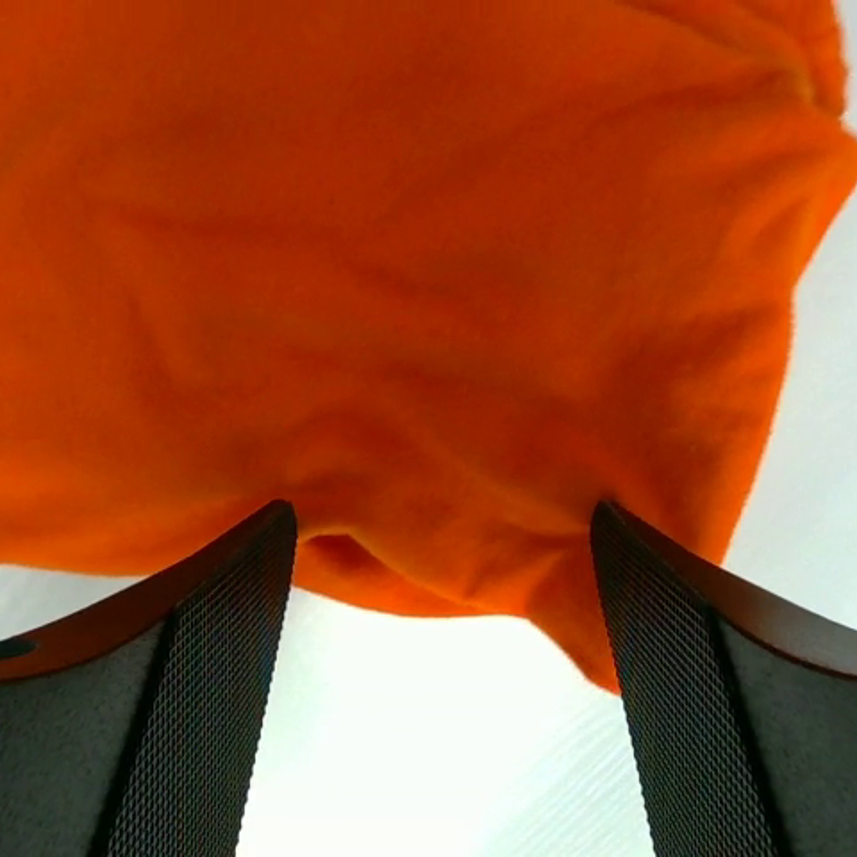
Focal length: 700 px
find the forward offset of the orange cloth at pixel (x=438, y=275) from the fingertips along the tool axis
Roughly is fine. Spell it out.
three centimetres

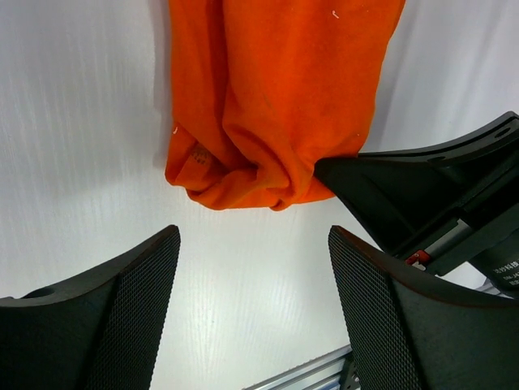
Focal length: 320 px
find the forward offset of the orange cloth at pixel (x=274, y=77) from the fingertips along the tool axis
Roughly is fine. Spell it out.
eight centimetres

